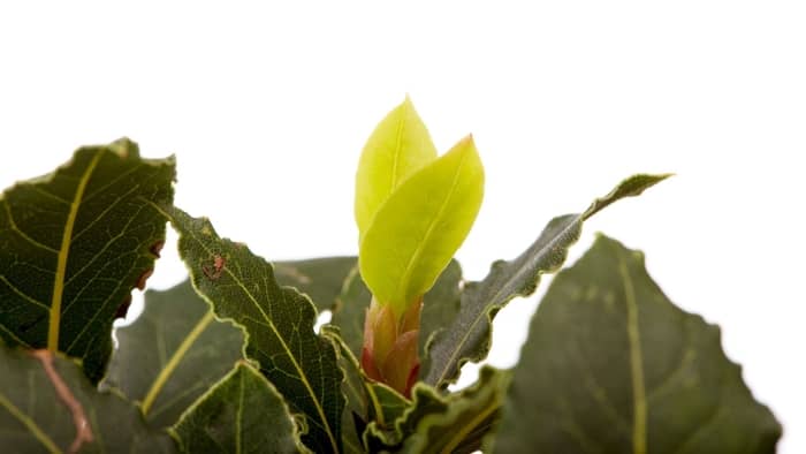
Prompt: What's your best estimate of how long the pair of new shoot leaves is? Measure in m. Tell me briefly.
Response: Around 0.038m, longest side.

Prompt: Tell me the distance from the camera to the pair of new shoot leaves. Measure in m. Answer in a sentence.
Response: Its depth is about 0.211m.

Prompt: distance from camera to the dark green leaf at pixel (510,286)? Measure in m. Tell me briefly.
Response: Somewhere near 0.222m.

